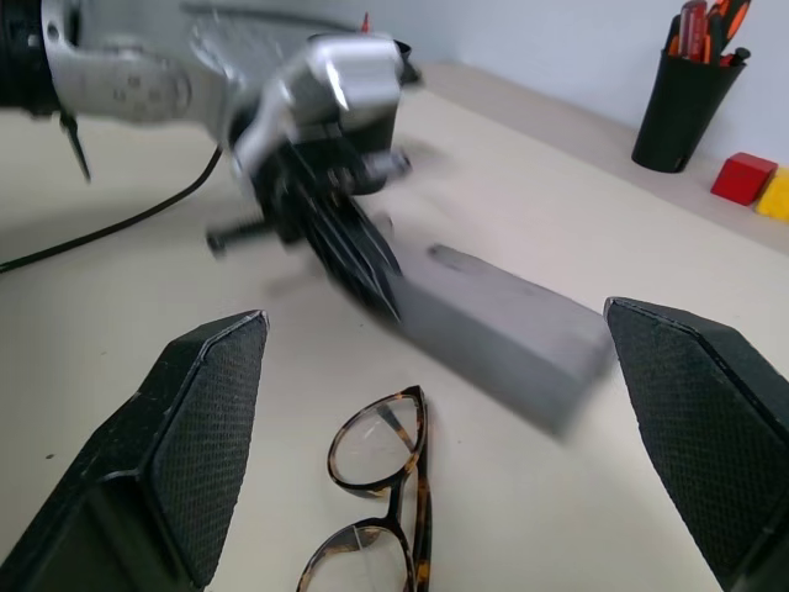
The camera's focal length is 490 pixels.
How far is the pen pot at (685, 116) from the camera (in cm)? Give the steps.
Physical span ≈ 11.2 cm
Opposite edges: (669, 172), (702, 63)
Apparent span = sqrt((702 - 669)^2 + (172 - 63)^2) = 114 px
Depth = focal length * physical span / apparent span = 490 * 11.2 / 114 = 48.1 cm
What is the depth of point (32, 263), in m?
0.304
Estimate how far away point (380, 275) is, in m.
0.252
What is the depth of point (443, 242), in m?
0.356
